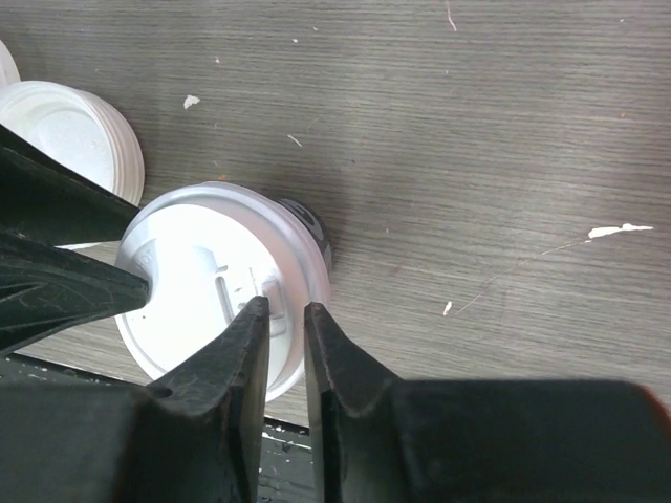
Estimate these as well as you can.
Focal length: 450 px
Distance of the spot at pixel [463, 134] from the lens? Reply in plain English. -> The spot at pixel [463, 134] sits about 9.2 inches away.
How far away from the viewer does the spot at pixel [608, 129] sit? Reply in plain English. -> The depth is 8.8 inches.
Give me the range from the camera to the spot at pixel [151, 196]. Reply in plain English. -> Its depth is about 10.6 inches.
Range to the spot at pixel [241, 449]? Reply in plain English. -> The spot at pixel [241, 449] sits about 2.9 inches away.
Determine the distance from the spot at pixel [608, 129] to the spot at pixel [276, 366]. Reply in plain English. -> That's roughly 7.4 inches.
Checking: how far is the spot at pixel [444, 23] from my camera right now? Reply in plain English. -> Maybe 8.8 inches.
